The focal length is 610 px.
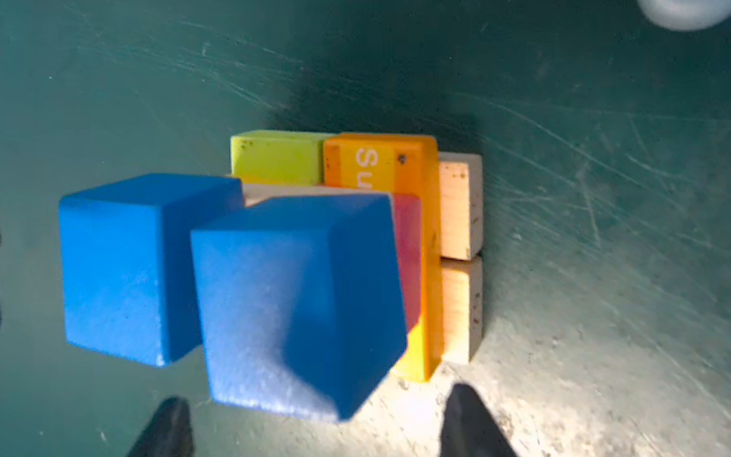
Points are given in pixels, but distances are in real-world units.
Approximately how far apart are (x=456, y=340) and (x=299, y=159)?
6.2 cm

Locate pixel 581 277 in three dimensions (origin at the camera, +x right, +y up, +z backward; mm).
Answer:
(56, -10, -175)

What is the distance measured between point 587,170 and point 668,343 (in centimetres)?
4.3

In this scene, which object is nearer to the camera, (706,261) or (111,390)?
(706,261)

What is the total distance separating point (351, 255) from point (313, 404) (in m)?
0.02

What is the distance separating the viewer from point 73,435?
0.28 metres

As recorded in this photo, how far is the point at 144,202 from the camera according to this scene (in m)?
0.12

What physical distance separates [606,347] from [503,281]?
0.094 feet

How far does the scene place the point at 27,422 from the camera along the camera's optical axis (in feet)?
0.98

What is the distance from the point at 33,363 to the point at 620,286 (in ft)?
0.82

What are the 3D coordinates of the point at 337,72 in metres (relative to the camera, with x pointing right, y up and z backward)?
(-0.009, 0.047, -0.189)

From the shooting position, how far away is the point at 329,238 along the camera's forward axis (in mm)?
104

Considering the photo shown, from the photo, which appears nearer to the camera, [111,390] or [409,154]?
[409,154]

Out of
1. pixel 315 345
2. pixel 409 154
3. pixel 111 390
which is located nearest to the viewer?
pixel 315 345

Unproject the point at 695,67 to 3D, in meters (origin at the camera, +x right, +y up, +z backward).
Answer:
(0.079, 0.037, -0.151)

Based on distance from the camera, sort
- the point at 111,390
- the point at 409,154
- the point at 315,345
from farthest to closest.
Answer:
the point at 111,390
the point at 409,154
the point at 315,345

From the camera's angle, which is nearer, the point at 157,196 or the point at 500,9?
the point at 157,196

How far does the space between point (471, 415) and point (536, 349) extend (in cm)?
9.5

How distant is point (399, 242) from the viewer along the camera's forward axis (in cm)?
15.1

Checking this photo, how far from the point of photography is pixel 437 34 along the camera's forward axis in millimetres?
174

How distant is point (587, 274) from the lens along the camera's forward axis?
6.87 inches

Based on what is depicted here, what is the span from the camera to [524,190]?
17.5 cm

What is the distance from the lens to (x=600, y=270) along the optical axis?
0.17 m
